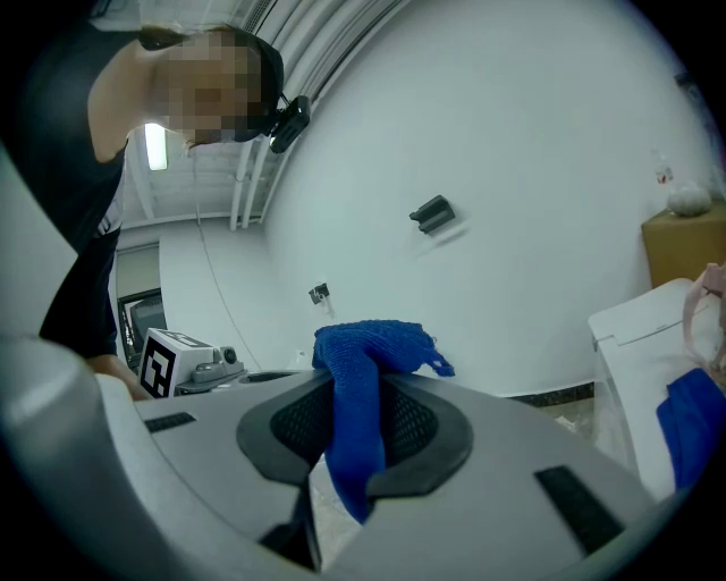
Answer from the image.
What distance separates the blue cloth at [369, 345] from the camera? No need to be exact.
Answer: I'd say 9 centimeters.
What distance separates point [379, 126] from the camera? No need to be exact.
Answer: I'd say 81 centimeters.
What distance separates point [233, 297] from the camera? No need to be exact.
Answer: I'd say 188 centimeters.
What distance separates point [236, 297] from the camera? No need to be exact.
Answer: I'd say 191 centimeters.
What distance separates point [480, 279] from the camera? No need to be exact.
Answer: I'd say 66 centimeters.
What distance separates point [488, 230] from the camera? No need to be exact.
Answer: I'd say 60 centimeters.
